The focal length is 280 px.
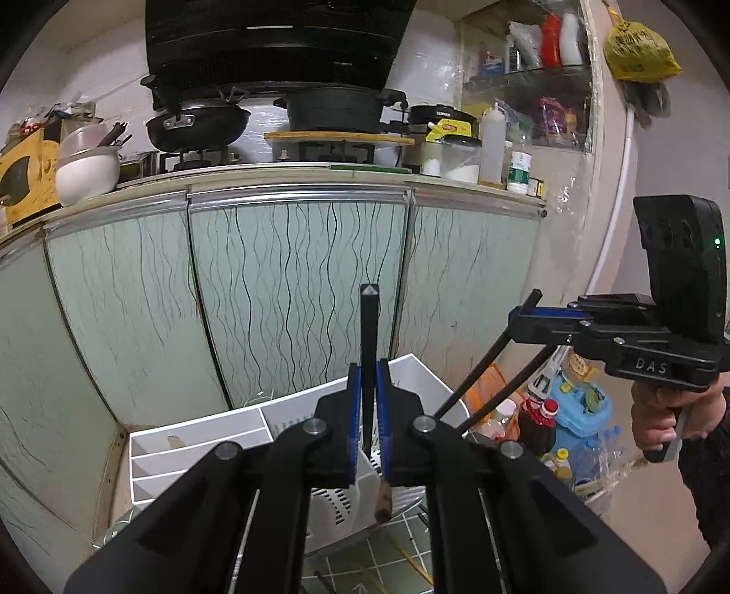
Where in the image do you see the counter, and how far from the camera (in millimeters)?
(300,177), 479 millimeters

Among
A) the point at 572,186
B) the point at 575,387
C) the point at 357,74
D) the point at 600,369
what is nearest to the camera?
the point at 572,186

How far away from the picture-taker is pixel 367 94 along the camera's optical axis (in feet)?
2.005

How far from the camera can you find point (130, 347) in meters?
0.510

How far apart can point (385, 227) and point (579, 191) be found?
1.716 feet

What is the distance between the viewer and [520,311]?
15.6cm

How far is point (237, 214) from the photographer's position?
47.3 cm

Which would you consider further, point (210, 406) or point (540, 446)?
point (210, 406)

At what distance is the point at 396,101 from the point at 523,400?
36.79 inches

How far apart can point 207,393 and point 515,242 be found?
926 millimetres

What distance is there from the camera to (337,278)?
595 millimetres

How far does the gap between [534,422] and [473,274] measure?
41.6 cm

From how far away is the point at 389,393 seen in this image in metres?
0.096

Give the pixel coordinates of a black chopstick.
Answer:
[367,320]

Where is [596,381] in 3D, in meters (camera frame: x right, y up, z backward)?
(0.735, -0.246, -0.643)

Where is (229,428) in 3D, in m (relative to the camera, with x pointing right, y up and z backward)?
(-0.090, -0.082, -0.156)

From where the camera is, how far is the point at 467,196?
0.574m

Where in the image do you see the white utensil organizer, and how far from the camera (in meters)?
[201,434], 0.146 meters

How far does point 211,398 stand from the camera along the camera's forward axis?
64.8 cm

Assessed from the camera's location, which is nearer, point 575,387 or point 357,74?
point 575,387
